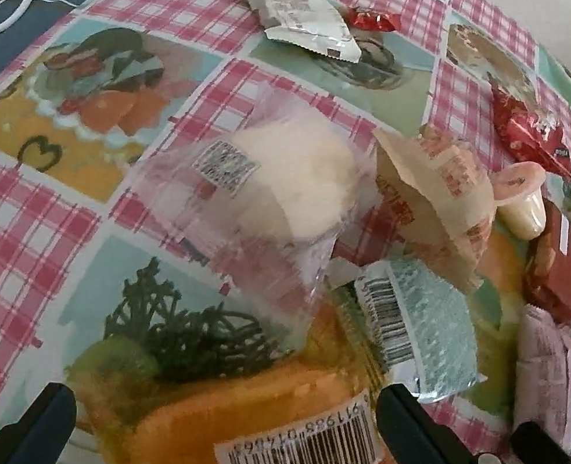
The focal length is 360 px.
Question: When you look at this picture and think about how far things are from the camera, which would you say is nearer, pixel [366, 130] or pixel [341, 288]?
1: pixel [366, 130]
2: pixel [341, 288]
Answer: 2

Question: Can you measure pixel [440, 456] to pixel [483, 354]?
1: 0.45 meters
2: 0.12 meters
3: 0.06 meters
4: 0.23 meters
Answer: 2

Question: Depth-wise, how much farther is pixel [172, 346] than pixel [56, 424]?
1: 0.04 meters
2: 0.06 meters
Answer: 2

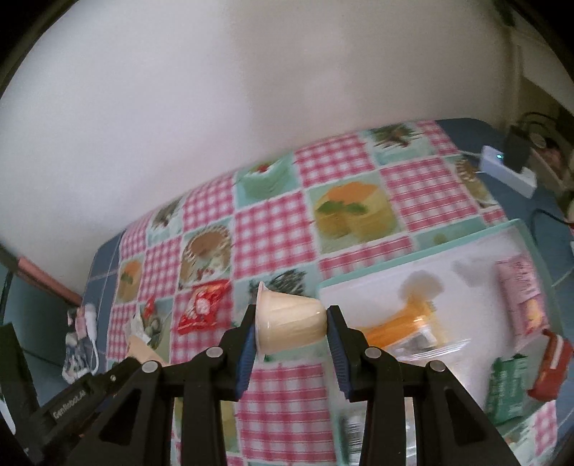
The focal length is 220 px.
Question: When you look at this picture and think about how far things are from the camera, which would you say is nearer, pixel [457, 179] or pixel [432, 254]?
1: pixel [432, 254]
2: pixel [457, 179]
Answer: 1

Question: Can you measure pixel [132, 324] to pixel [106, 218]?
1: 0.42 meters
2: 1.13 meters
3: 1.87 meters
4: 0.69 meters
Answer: 1

